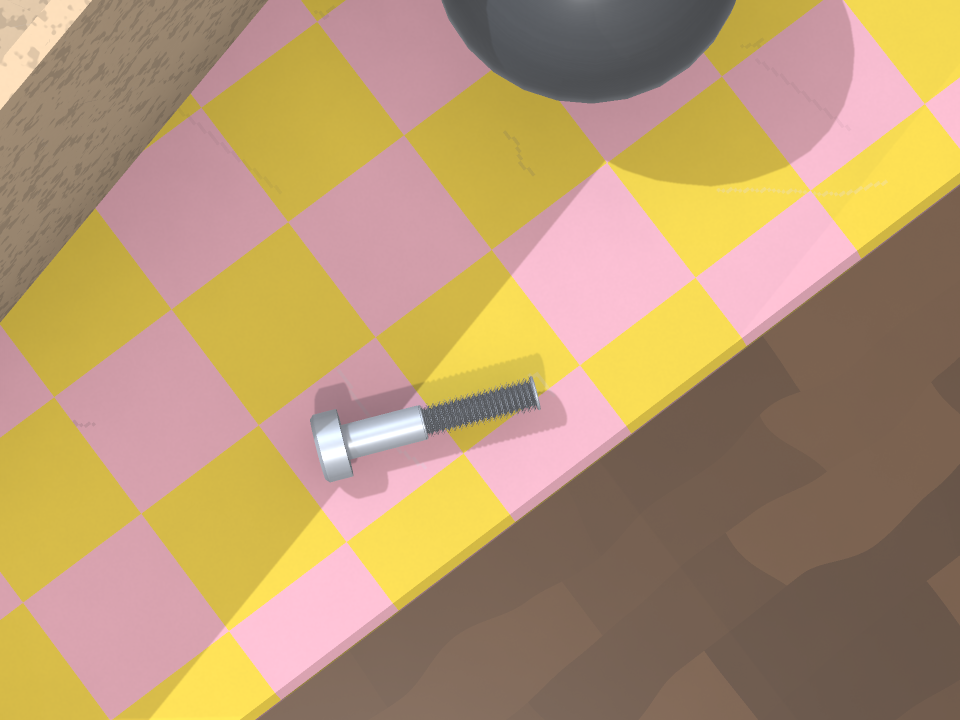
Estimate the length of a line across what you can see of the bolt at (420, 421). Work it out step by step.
Real size ~ 4.9 cm
Endpoints: (317, 449), (536, 391)
Size in pixels = sqrt((536 - 317)**2 + (449 - 391)**2) = 227 px
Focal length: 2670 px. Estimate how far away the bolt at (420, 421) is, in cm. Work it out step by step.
Distance from the camera = focal length * real size / size in pixels = 2670 * 4.9 / 227 = 57.6 cm
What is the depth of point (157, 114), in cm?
58.2
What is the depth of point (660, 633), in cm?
121.9
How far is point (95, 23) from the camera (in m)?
0.488
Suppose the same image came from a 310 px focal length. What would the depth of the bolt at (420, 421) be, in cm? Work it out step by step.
Distance from the camera = focal length * real size / size in pixels = 310 * 4.9 / 227 = 6.7 cm
